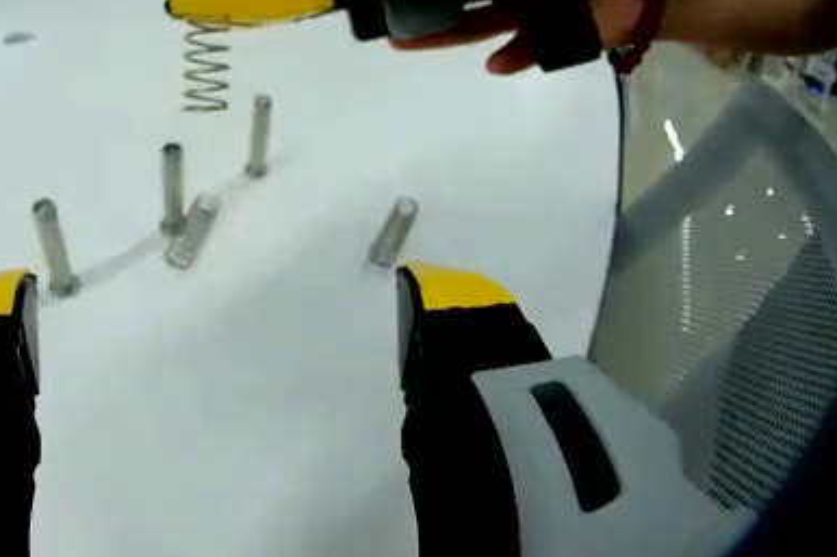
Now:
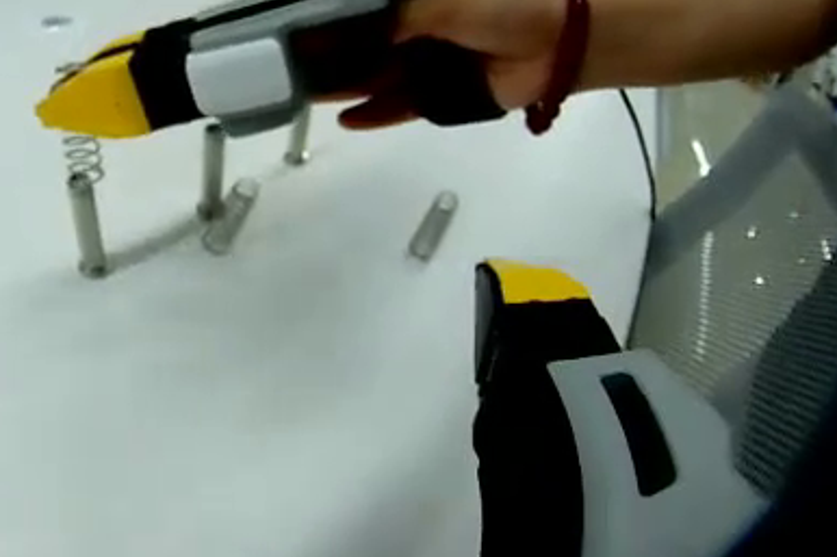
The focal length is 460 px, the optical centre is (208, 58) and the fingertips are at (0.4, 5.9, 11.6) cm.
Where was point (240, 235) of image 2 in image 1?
[203, 249]
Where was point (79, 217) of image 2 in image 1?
[45, 240]
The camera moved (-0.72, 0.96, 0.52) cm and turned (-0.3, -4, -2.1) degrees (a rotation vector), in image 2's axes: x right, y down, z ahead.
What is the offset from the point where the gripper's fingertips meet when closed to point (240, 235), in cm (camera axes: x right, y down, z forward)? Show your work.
Match in image 1: (203, 249)
Lens distortion: too large to triangulate
Estimated depth ≈ 24.0 cm
Right of the camera ≈ 1.8 cm
Down from the camera ≈ 9.7 cm
Offset = (right, down, depth) - fingertips = (1.8, 9.7, 24.0) - (0.4, 5.9, 11.6) = (1.4, 3.8, 12.4) cm
Is that point where the fingertips would close? no
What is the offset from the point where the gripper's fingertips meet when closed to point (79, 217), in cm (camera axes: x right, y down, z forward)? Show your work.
Match in image 1: (45, 240)
Lens distortion: too large to triangulate
Estimated depth ≈ 19.2 cm
Right of the camera ≈ -5.8 cm
Down from the camera ≈ 7.1 cm
Offset = (right, down, depth) - fingertips = (-5.8, 7.1, 19.2) - (0.4, 5.9, 11.6) = (-6.2, 1.2, 7.6) cm
Is that point where the fingertips would close? no
